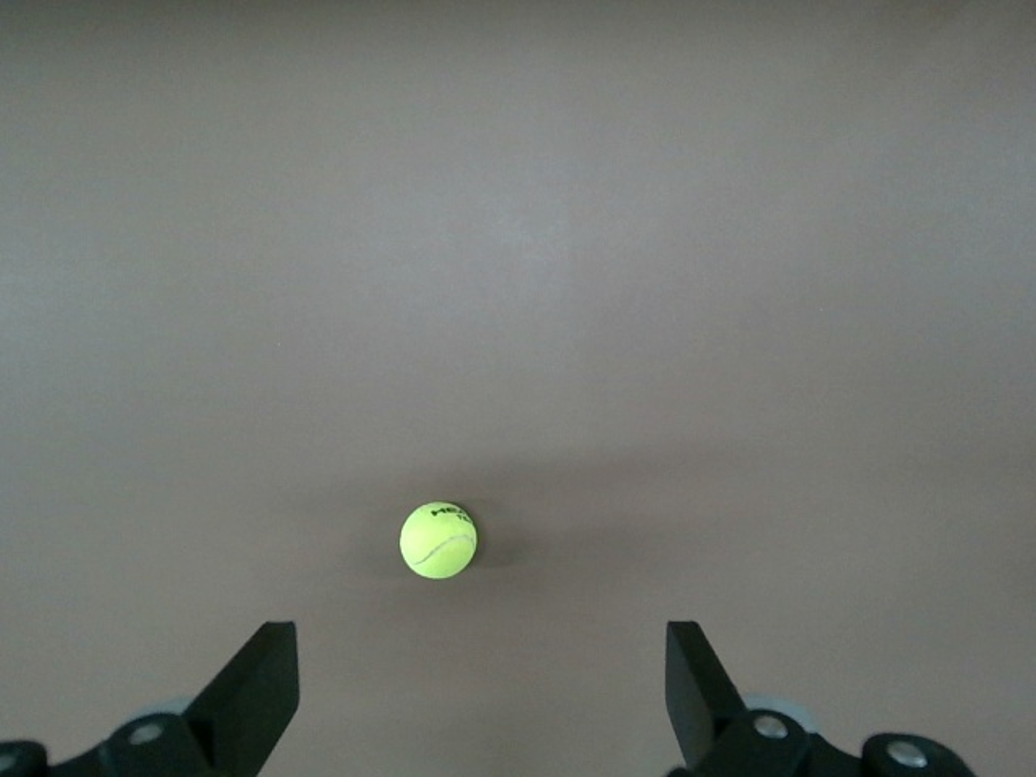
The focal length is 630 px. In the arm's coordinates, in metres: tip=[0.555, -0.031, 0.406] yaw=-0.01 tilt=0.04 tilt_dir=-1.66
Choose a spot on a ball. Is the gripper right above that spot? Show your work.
Ball: pixel (437, 539)
Where the gripper would land: (513, 405)
Error right in the image ≈ -0.067 m
Error up in the image ≈ -0.111 m
Image right, in the arm's axes = (cos(yaw), sin(yaw)) = (cos(-0.01), sin(-0.01)) = (1.000, -0.010)
Image up, in the arm's axes = (-sin(yaw), cos(yaw)) = (0.010, 1.000)
Move = error right * image right + error up * image up = -0.067 * (1.000, -0.010) + (-0.111) * (0.010, 1.000) = (-0.068, -0.110) m
New position = tip + move = (0.555, -0.031) + (-0.068, -0.110) = (0.487, -0.141) m
Length of the move = sqrt((-0.068)^2 + (-0.110)^2) = 0.129 m
Lined up (within 0.02 m)? 0.129 >= 0.02, so no
